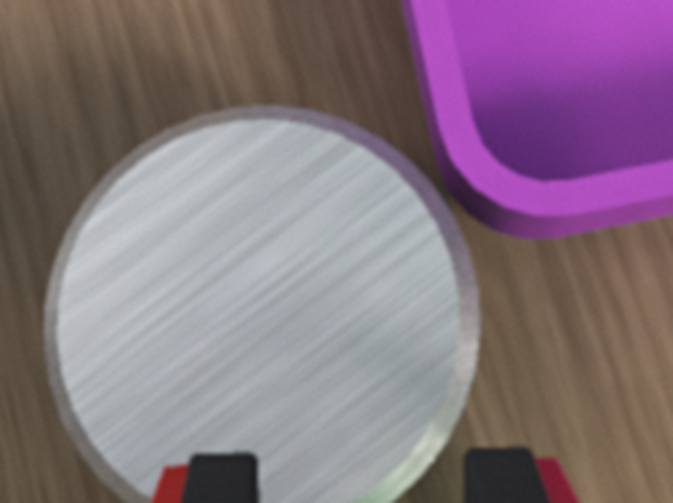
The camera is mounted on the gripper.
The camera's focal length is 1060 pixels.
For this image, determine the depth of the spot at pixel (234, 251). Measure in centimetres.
About 20.4 cm.
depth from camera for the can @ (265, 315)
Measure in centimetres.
About 20.2 cm.
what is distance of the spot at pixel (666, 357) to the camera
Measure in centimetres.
About 23.0 cm.
